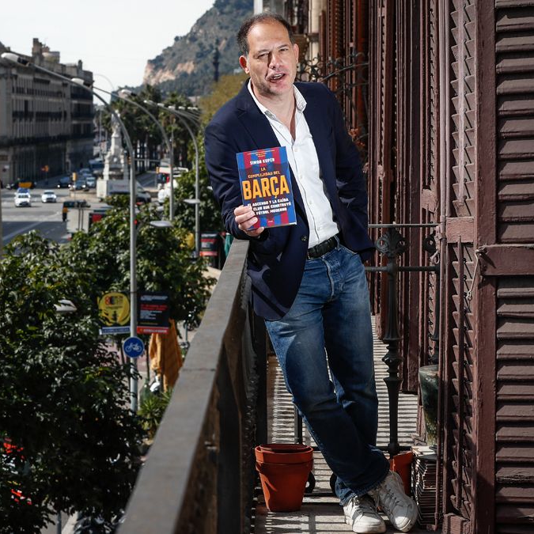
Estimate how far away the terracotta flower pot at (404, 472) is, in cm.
789.5
